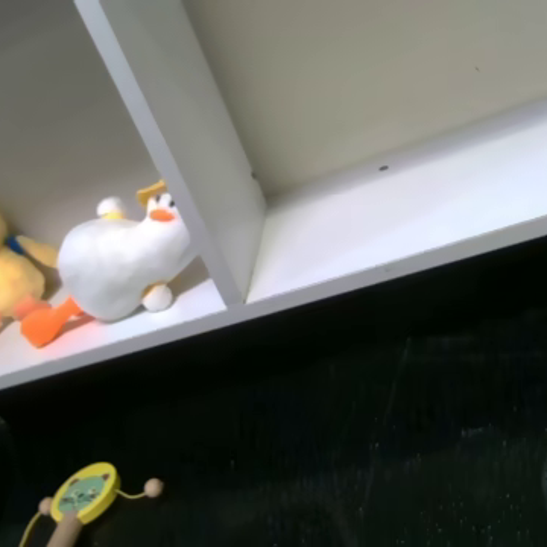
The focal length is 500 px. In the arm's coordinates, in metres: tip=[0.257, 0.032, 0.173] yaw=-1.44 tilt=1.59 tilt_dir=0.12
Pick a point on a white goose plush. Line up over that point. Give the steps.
White goose plush: at (123, 256)
Spot straight below the gripper: below the image
Offset right in the image ≈ -0.113 m
Offset up in the image ≈ 0.241 m
Image right, in the arm's axes = (cos(yaw), sin(yaw)) = (cos(-1.44), sin(-1.44)) = (0.130, -0.991)
Image up, in the arm's axes = (-sin(yaw), cos(yaw)) = (0.991, 0.130)
Move = offset right * image right + offset up * image up = -0.113 * (0.130, -0.991) + 0.241 * (0.991, 0.130) = (0.224, 0.143) m
Target = tip + move = (0.257, 0.032) + (0.224, 0.143) = (0.481, 0.175) m
Length of the move = sqrt(0.224^2 + 0.143^2) = 0.266 m
Lined up before moving (within 0.02 m)? 0.266 >= 0.02, so no
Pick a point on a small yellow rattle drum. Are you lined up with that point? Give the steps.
Small yellow rattle drum: at (87, 494)
Spot straight below the gripper: below the image
Offset right in the image ≈ -0.192 m
Offset up in the image ≈ 0.161 m
Image right, in the arm's axes = (cos(yaw), sin(yaw)) = (cos(-1.44), sin(-1.44)) = (0.130, -0.991)
Image up, in the arm's axes = (-sin(yaw), cos(yaw)) = (0.991, 0.130)
Move = offset right * image right + offset up * image up = -0.192 * (0.130, -0.991) + 0.161 * (0.991, 0.130) = (0.135, 0.211) m
Target = tip + move = (0.257, 0.032) + (0.135, 0.211) = (0.392, 0.243) m
Length of the move = sqrt(0.135^2 + 0.211^2) = 0.250 m
Lined up (within 0.02 m)? 0.250 >= 0.02, so no
